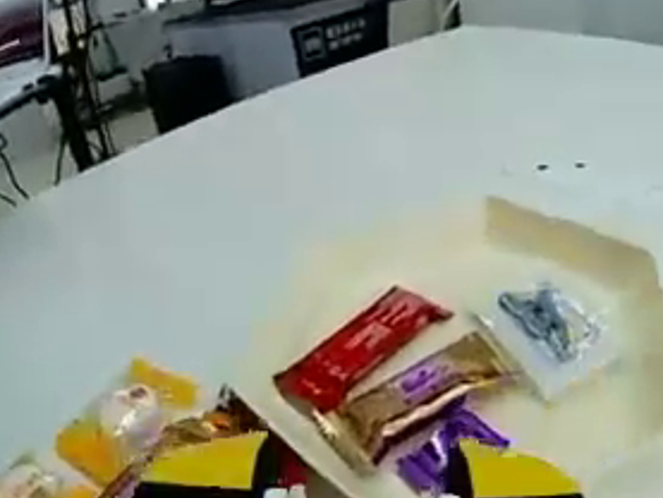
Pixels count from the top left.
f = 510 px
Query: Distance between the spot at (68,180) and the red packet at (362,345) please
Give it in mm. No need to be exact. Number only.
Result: 514
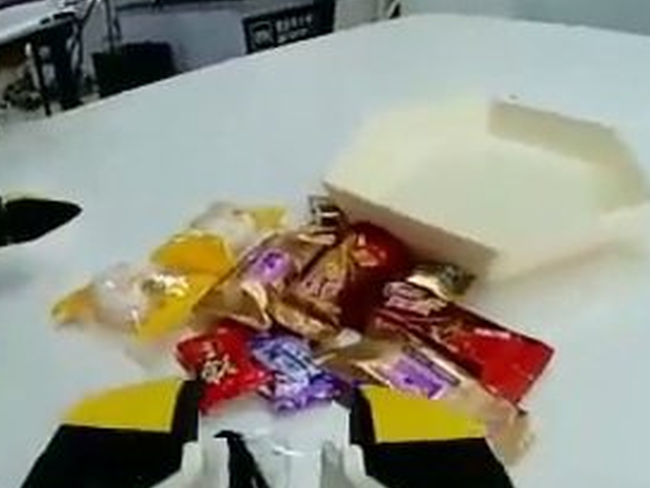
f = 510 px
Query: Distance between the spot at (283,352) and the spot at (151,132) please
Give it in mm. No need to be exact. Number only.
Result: 368
